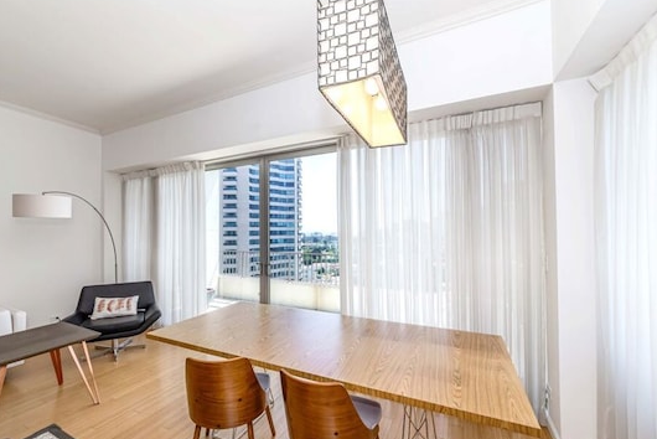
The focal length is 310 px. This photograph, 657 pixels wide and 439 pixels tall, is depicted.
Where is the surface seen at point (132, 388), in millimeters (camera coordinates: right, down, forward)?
(-1800, 1547, 2663)

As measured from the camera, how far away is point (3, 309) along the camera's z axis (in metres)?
2.79

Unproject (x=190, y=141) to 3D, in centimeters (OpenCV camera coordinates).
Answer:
(-168, -93, 364)

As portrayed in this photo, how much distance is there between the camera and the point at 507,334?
238cm

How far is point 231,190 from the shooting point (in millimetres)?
4160

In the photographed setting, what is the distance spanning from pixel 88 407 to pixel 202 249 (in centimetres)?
202

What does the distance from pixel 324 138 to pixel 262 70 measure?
2.79 feet

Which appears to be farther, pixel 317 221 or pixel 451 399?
pixel 317 221

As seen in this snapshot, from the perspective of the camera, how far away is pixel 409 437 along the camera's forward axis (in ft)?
6.74

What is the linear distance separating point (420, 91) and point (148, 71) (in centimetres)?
247

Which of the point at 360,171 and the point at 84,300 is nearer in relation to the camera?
the point at 360,171

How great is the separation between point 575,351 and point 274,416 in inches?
82.7

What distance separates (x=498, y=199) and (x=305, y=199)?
1.95m

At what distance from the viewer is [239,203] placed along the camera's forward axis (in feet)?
13.5

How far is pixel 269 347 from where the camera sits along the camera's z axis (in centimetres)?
168

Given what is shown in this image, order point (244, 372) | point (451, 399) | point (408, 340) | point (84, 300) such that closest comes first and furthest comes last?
point (451, 399) < point (244, 372) < point (408, 340) < point (84, 300)

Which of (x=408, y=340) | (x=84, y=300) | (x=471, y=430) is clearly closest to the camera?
(x=408, y=340)

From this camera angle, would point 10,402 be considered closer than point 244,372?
No

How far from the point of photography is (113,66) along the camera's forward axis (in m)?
2.72

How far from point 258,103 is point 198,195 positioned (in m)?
1.58

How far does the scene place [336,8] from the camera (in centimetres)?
122

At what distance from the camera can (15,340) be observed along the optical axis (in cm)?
218

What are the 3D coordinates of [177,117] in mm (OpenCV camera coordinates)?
(-1906, -1279, 3782)
